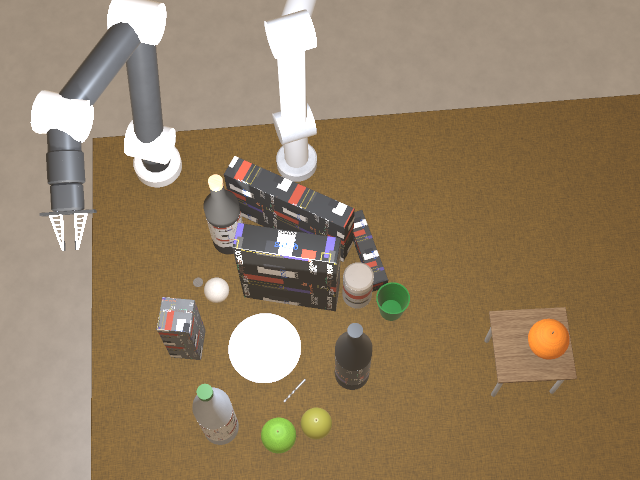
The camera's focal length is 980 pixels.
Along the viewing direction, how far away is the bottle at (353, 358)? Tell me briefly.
1.95 meters or so.
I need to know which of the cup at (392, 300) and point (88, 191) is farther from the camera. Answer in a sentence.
Point (88, 191) sits farther back.
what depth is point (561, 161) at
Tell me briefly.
2.36 meters, roughly.
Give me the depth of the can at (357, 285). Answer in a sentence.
The can at (357, 285) sits about 2.11 meters away.
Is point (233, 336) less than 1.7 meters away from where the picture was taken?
no
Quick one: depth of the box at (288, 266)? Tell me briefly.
2.00 meters, roughly.
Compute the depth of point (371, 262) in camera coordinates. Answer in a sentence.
I'd estimate 2.21 meters.
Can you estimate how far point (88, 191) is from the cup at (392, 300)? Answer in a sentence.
The distance is about 1.21 meters.
